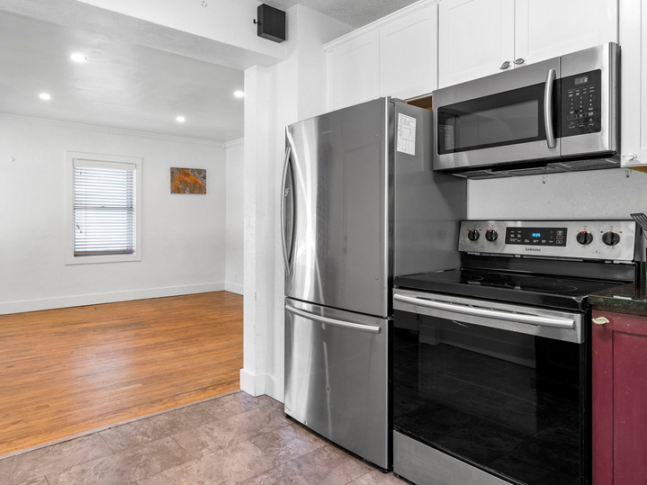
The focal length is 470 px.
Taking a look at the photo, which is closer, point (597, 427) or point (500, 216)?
point (597, 427)

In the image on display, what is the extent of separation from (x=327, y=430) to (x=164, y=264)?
528cm

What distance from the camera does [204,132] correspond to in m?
6.75

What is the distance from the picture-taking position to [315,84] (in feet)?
9.84

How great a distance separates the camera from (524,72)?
2014 millimetres

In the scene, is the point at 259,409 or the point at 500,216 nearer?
the point at 500,216

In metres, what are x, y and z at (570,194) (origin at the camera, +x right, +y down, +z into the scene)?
(1.15, -0.23, 2.27)

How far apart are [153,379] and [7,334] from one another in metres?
2.41

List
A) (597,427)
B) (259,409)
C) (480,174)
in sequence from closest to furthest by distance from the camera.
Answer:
1. (597,427)
2. (480,174)
3. (259,409)

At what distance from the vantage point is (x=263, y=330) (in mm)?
3130

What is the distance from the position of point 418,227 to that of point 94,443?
2057mm

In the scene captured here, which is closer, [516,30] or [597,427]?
[597,427]

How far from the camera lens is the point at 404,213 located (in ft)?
7.37

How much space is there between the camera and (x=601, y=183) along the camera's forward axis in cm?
218

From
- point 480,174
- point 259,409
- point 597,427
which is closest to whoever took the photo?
point 597,427

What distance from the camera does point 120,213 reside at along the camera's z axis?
6.65m

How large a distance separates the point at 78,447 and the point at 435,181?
2.32 metres

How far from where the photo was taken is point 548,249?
7.31 feet

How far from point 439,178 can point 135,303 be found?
17.9ft

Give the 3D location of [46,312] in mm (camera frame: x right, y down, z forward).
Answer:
(-3608, 910, 5837)

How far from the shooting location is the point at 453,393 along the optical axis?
1.98 m

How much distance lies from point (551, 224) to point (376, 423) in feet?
4.05

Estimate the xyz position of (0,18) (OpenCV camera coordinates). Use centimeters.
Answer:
(-214, -149, 287)
